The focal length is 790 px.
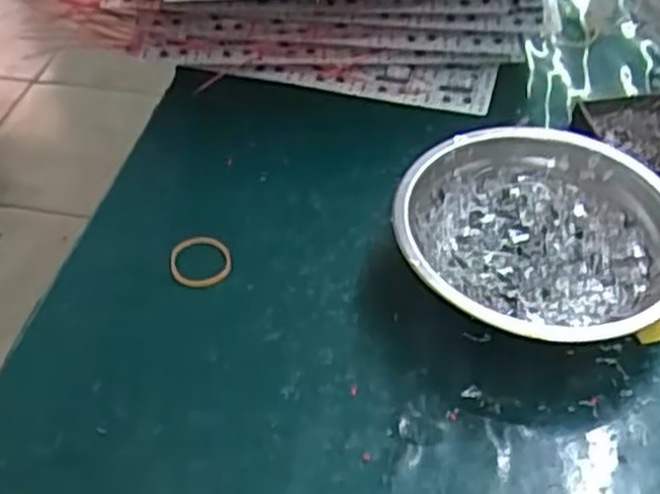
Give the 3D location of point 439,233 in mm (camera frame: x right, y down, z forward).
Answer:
(52, -6, 374)

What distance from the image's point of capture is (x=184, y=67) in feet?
1.668

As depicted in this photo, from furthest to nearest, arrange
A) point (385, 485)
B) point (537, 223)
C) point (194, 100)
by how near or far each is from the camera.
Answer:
point (194, 100) → point (537, 223) → point (385, 485)

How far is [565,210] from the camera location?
386 millimetres

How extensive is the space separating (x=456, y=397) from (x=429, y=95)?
0.659 feet

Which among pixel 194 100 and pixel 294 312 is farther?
pixel 194 100

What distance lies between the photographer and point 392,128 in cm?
45.6

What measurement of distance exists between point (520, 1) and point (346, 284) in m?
0.200

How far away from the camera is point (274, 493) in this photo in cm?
29.7

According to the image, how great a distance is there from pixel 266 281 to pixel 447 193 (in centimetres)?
9.6

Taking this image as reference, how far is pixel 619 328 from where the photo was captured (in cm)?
30.9

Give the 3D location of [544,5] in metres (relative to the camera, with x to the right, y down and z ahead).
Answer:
(0.121, -0.137, 0.447)

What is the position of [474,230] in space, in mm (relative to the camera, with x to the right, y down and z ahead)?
(69, -8, 378)

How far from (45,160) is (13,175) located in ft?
0.301

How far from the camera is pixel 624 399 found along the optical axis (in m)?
0.326

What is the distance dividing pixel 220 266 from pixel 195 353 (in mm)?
57

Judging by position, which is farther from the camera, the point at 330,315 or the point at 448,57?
the point at 448,57

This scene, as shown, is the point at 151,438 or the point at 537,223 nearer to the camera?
the point at 151,438

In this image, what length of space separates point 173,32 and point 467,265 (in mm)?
263

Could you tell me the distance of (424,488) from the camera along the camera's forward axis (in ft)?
0.983

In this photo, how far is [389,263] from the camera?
375mm

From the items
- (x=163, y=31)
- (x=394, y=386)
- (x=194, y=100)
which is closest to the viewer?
(x=394, y=386)

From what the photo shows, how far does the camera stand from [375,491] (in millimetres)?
299
